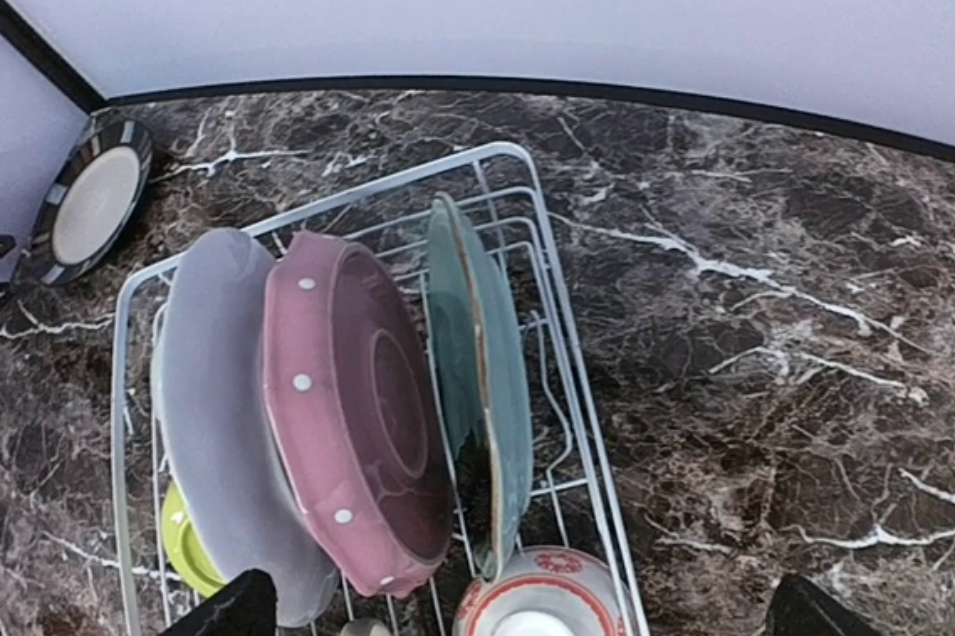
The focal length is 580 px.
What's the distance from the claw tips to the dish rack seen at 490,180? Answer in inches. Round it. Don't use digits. sixteen inches
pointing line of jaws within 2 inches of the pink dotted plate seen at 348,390 no
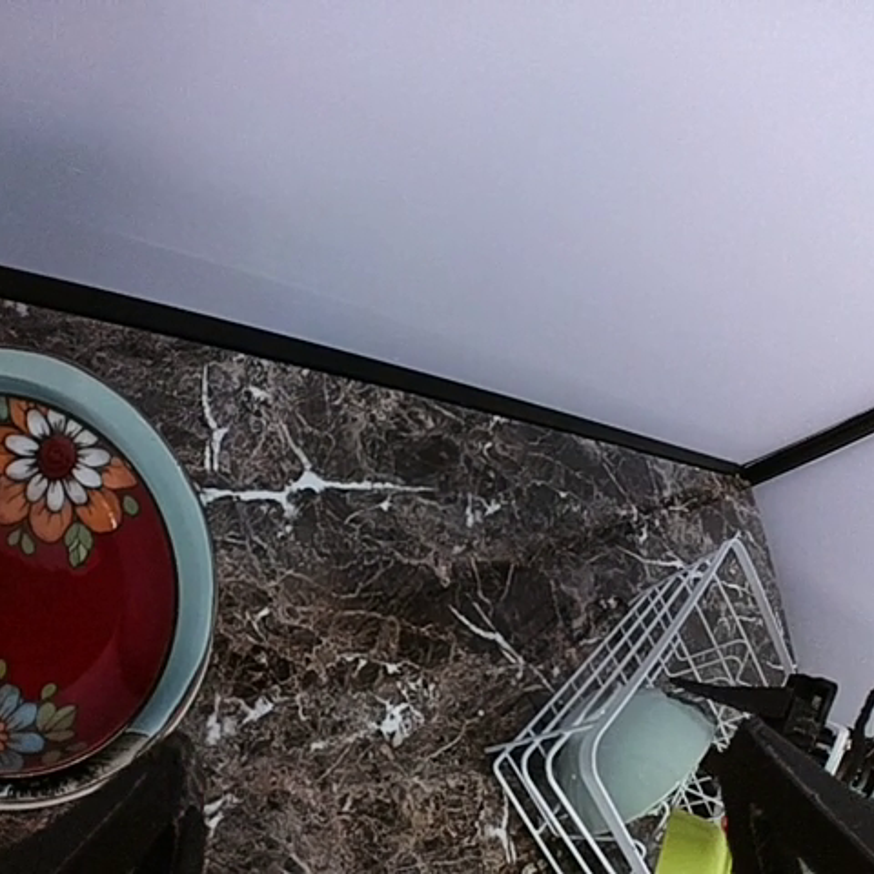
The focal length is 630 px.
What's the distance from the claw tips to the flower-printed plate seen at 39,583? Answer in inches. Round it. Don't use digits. eight inches
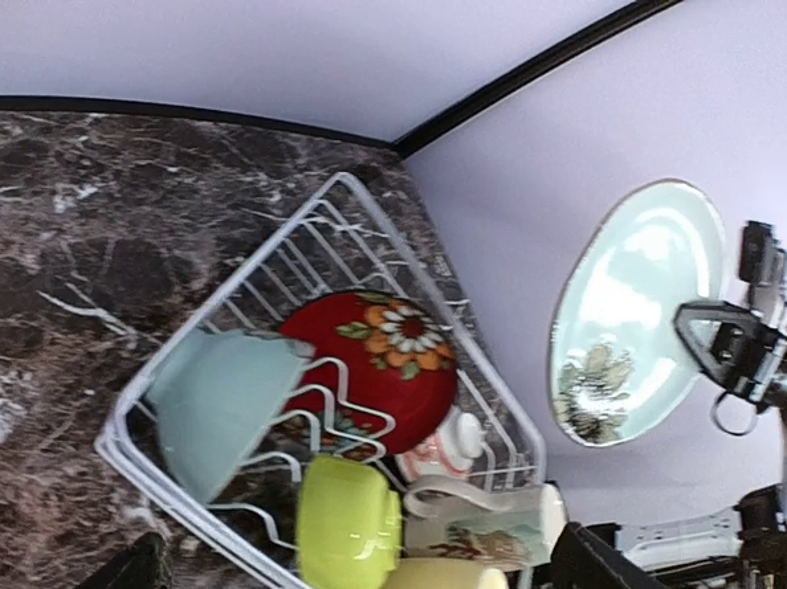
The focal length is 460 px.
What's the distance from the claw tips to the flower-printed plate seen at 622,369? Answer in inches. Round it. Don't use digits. eleven inches
